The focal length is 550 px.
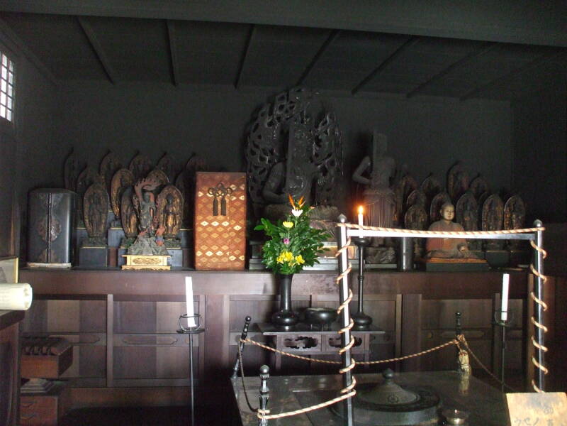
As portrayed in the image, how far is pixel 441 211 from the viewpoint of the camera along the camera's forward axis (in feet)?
15.5

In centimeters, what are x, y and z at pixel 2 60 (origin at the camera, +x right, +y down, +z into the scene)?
(-184, -100, 358)

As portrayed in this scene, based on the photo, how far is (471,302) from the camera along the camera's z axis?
433cm

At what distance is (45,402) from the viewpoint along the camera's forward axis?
3.62m

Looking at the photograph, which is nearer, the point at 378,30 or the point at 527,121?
the point at 378,30

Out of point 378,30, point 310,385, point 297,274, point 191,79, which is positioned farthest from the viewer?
point 191,79

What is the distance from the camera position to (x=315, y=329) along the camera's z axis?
11.6 ft

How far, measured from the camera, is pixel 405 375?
9.50 feet

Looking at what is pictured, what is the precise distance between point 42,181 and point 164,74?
4.44 feet

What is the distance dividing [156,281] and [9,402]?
51.3 inches

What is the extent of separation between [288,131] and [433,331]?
6.65 ft

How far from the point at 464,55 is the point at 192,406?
324 cm

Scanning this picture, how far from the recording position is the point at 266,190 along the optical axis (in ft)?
15.0

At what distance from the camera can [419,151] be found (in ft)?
17.7

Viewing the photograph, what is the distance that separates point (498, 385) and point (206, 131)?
328 centimetres

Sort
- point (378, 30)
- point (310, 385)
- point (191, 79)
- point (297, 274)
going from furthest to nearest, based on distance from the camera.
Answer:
point (191, 79) → point (297, 274) → point (378, 30) → point (310, 385)

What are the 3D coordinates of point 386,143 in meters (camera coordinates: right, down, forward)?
(0.94, -0.64, 5.00)

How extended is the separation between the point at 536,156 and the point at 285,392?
12.3 ft

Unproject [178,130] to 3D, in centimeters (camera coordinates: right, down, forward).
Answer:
(-96, -75, 501)

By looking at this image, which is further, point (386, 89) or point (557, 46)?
point (386, 89)

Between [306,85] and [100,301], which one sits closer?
[100,301]

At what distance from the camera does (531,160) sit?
17.0ft

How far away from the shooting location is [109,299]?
399cm
